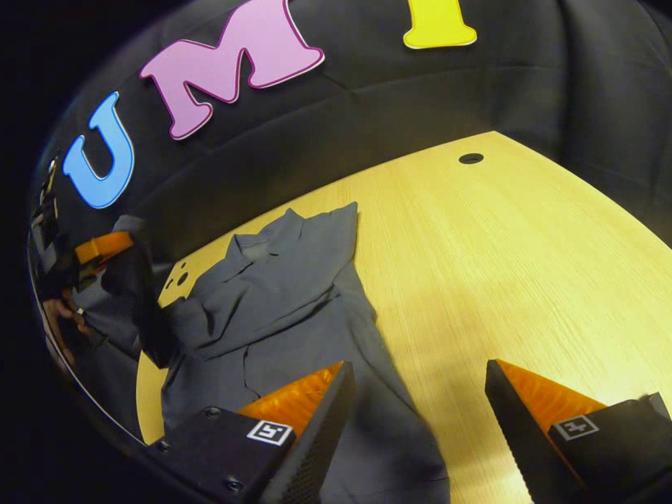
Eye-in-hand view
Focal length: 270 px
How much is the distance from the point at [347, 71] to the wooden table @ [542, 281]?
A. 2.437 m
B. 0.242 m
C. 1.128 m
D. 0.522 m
D
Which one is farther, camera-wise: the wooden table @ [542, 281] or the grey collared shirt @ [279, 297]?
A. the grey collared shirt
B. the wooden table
A
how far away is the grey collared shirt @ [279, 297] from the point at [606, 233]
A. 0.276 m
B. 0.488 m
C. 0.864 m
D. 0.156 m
B
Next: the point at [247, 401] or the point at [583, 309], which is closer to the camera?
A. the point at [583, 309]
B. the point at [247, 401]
A
